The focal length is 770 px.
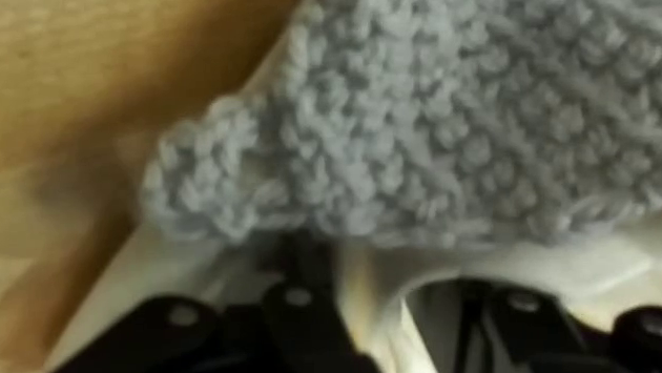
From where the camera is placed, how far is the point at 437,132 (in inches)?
4.95

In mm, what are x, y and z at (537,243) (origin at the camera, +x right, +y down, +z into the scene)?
(33, 9, 130)

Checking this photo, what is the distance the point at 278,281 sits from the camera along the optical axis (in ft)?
0.467

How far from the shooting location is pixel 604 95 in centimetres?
12.3

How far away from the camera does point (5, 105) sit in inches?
4.38

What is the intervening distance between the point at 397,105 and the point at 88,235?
2.37 inches

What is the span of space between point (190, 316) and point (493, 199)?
5.2cm

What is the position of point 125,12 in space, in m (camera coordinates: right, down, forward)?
(-0.031, -0.027, 0.115)

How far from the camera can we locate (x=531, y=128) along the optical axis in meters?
0.126

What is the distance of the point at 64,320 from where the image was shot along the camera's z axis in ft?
0.479

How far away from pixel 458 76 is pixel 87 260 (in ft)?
0.243

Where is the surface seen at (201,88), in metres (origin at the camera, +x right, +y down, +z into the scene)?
(-0.023, -0.017, 0.132)

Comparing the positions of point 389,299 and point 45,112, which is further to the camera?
point 389,299

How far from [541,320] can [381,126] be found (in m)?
0.040

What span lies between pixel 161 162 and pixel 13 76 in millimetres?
26

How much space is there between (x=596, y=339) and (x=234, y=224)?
61 mm

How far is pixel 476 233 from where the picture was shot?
0.129m

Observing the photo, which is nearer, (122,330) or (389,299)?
(122,330)

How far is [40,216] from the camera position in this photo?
12.8cm

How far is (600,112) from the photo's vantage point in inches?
4.84
